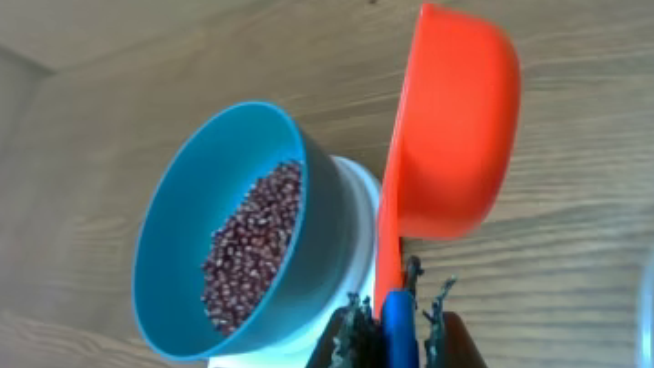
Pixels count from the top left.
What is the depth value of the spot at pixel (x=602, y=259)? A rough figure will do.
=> about 32 cm
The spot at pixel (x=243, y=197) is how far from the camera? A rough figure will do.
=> about 48 cm
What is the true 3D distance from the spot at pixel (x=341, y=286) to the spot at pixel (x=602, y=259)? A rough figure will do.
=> about 16 cm
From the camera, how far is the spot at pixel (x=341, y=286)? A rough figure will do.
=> about 39 cm
